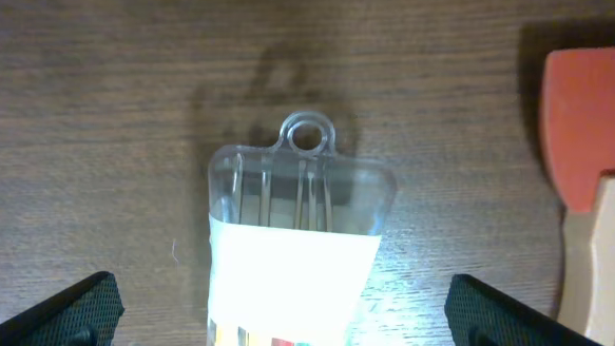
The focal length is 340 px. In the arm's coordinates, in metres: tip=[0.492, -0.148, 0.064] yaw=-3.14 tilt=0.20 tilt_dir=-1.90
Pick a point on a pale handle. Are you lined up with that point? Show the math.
Pale handle: pixel (591, 298)
Spot straight below the gripper: (274, 241)
Gap right in the picture ≈ 0.154 m
Gap up in the picture ≈ -0.044 m
Picture right, in the arm's axes = (cos(yaw), sin(yaw)) = (cos(-3.14), sin(-3.14)) = (-1.000, -0.002)
Picture up, in the arm's axes = (-sin(yaw), cos(yaw)) = (0.002, -1.000)
Move = gap right × picture right + gap up × picture up = 0.154 × (-1.000, -0.002) + (-0.044) × (0.002, -1.000) = (-0.154, 0.044) m
Goal = tip + move = (0.492, -0.148) + (-0.154, 0.044) = (0.338, -0.104) m
Distance to move = √((-0.154)² + 0.044²) = 0.160 m
Lined up (within 0.02 m)? 0.160 ≥ 0.02, so no
